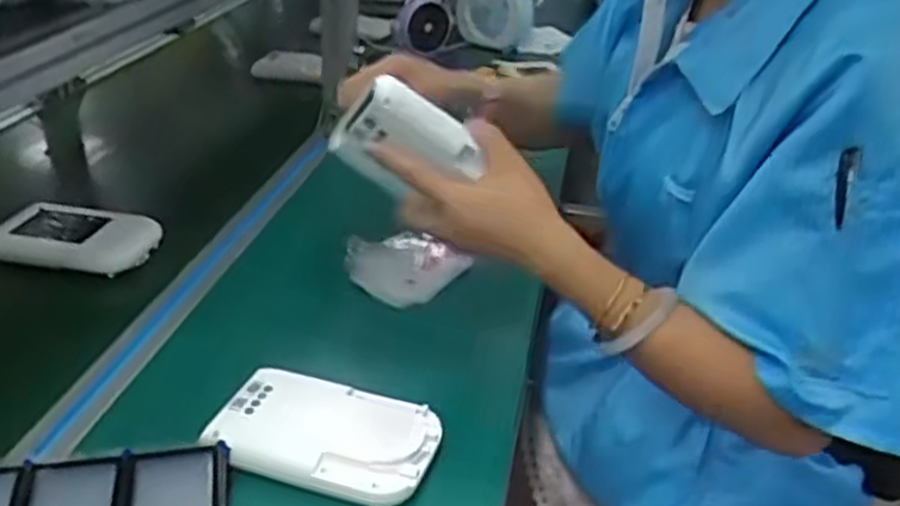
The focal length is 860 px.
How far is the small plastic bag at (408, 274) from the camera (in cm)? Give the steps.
Endpoints: (347, 240), (447, 285)
Real span ~ 10.4 cm
Span in pixels = sqrt((447 - 347)**2 + (285 - 240)**2) = 110 px
Depth = focal length * real span / span in pixels = 860 * 10.4 / 110 = 81.3 cm
